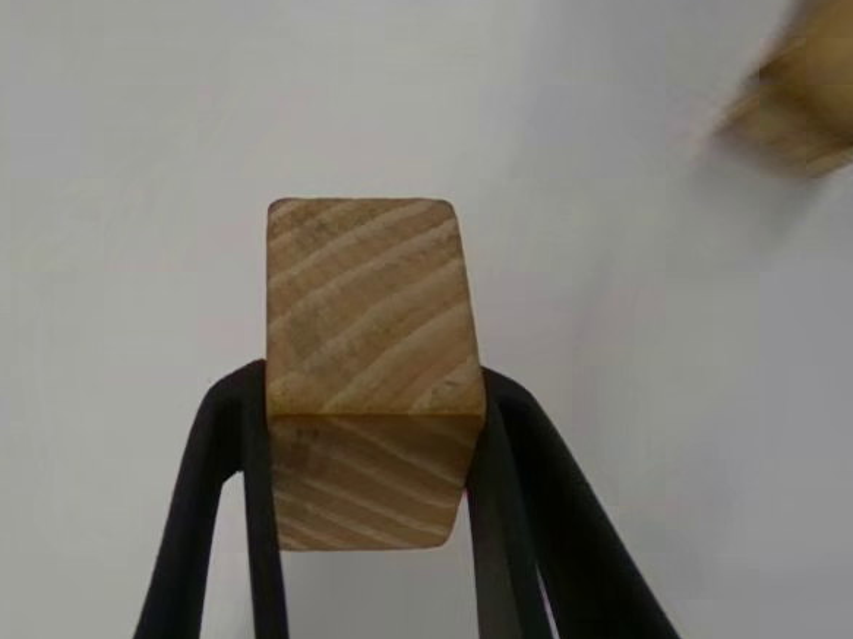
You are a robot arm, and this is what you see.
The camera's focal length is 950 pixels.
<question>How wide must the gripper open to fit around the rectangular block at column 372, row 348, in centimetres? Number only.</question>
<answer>2.5</answer>
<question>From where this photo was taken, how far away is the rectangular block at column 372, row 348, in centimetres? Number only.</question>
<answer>11.3</answer>
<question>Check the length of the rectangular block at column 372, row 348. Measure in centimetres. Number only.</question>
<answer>4.8</answer>
